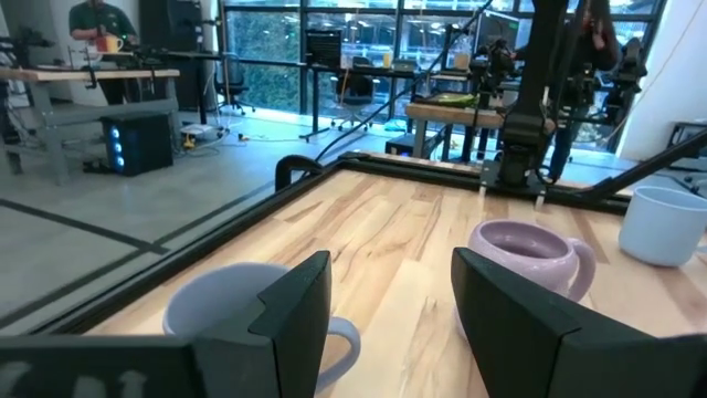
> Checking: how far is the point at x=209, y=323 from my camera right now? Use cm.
About 23.4 centimetres.
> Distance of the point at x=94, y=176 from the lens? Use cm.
About 288.5 centimetres.
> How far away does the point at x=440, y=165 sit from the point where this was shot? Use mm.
About 847 millimetres.
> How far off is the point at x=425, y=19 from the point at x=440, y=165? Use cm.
About 388.4 centimetres.
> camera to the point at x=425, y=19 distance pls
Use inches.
About 161.7 inches.
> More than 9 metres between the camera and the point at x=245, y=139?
Nope.
